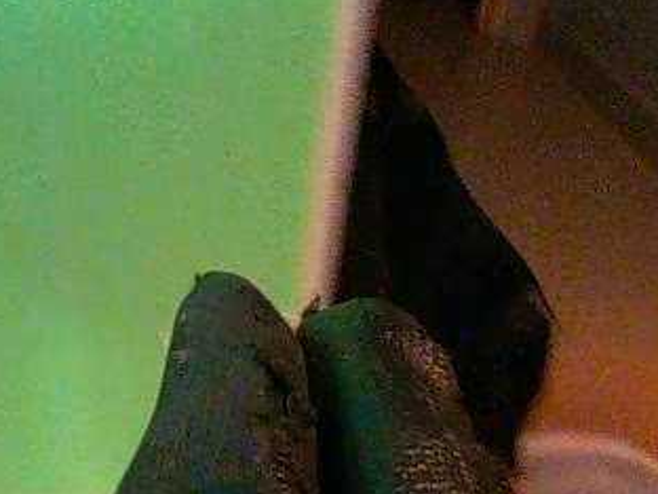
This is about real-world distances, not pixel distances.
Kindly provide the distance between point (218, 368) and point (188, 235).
About 17.7cm.
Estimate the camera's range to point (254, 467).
About 6.1cm.
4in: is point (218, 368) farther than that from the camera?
No.
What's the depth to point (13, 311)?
About 24.7cm.
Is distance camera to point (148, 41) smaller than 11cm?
No.
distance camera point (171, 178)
About 23.2cm.
